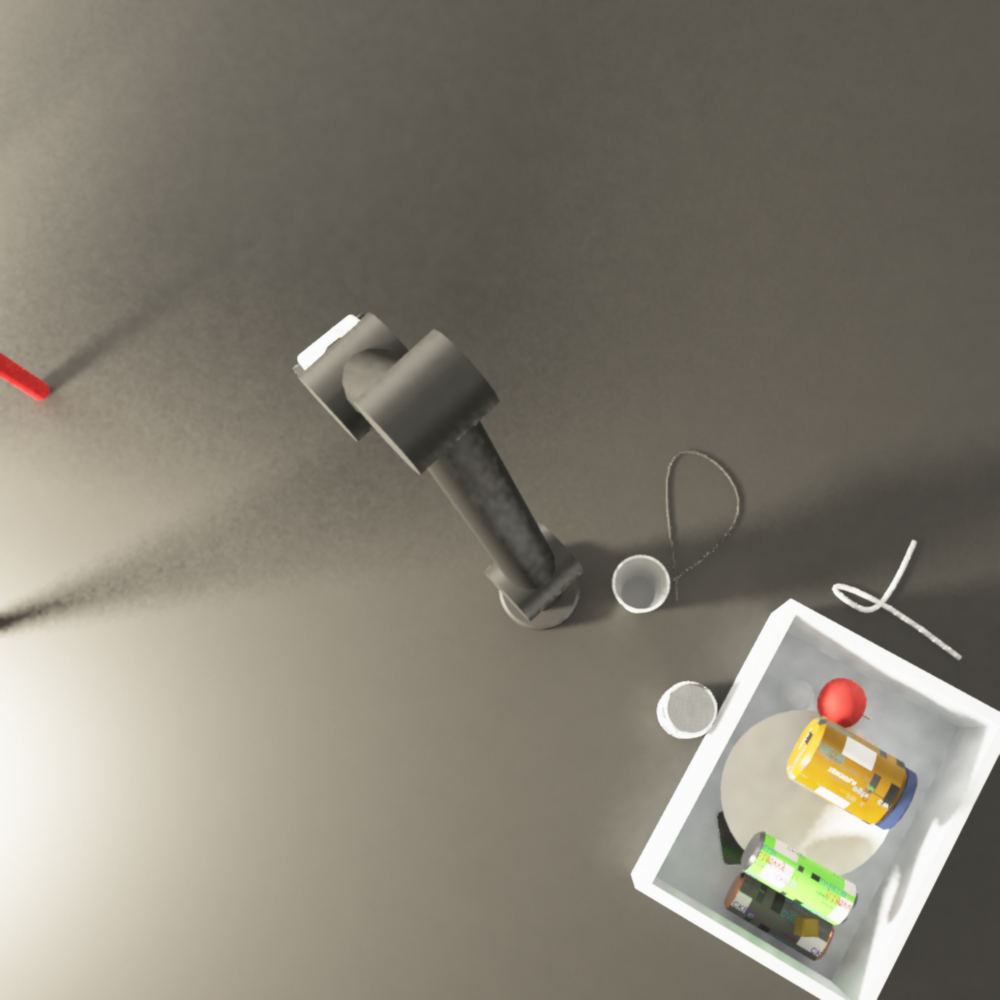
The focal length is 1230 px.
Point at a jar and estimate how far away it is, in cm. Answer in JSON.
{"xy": [687, 710], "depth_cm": 154.4}
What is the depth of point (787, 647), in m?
1.681
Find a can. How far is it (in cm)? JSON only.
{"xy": [799, 878], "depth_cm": 145.6}
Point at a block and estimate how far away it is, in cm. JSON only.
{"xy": [806, 926], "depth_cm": 153.2}
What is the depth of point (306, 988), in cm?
164.1
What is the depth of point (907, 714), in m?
1.651
